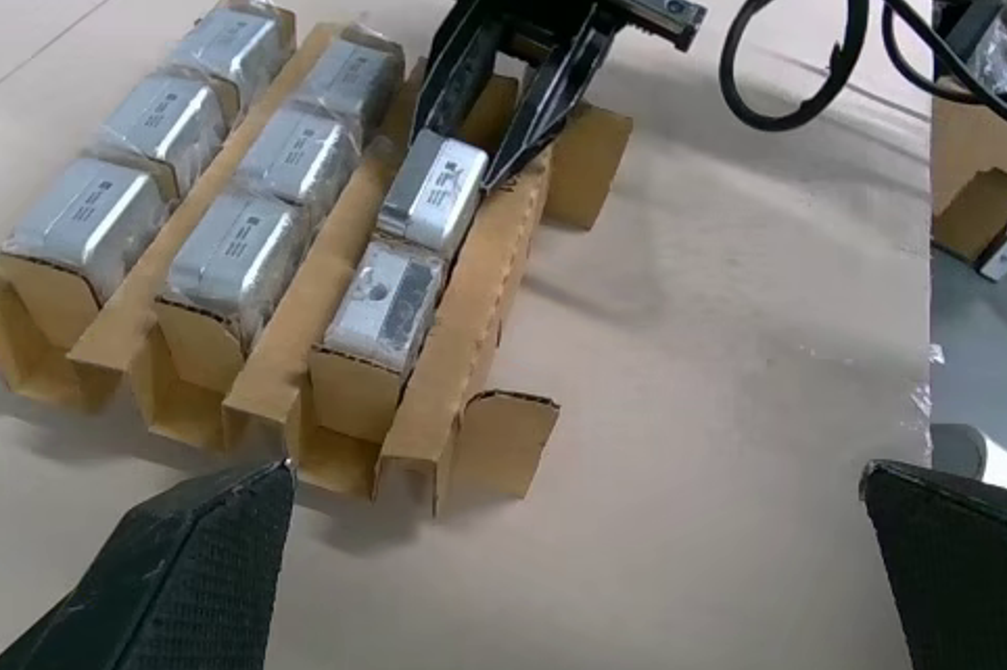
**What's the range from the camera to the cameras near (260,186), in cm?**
24.1 cm

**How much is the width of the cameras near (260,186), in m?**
0.029 m

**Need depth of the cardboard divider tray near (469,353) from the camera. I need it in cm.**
23.5 cm

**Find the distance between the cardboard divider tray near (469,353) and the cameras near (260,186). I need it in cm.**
8.1 cm

